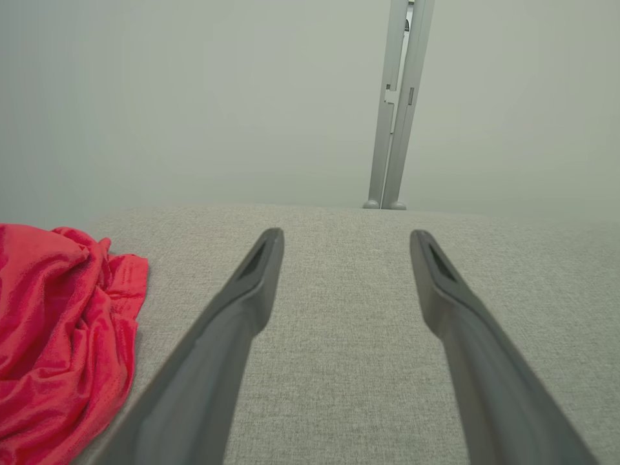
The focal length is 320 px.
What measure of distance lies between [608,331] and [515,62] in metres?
0.57

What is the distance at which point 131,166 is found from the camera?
74.8cm

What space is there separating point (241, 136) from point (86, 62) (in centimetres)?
33.2

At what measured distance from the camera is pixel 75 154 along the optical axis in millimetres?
739

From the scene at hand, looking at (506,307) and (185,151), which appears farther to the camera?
(185,151)

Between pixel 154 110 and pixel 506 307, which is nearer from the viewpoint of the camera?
pixel 506 307

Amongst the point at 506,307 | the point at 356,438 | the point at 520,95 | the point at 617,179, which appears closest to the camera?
the point at 356,438

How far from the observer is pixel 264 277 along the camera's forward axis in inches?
3.27

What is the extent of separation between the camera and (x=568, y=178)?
0.70 meters

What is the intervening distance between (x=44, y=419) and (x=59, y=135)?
74.7cm

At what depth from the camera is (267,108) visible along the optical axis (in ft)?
2.18

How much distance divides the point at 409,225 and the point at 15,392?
38.0 centimetres

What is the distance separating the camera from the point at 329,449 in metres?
0.18

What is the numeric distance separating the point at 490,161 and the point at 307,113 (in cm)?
43.4

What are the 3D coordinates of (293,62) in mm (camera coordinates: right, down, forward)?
(-33, -340, 615)

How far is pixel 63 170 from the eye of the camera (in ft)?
2.50

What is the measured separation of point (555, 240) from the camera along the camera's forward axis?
0.38 metres

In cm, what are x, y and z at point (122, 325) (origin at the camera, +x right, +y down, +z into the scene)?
(-13.8, 6.9, 24.3)

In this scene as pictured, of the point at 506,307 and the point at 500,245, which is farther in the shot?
the point at 500,245

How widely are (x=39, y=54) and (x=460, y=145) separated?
0.90 metres

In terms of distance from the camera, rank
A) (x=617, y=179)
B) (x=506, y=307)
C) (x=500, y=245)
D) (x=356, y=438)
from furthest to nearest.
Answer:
1. (x=617, y=179)
2. (x=500, y=245)
3. (x=506, y=307)
4. (x=356, y=438)

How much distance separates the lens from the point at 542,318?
0.26 metres

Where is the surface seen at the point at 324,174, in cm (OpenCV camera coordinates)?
(3.4, -13.8, 73.2)
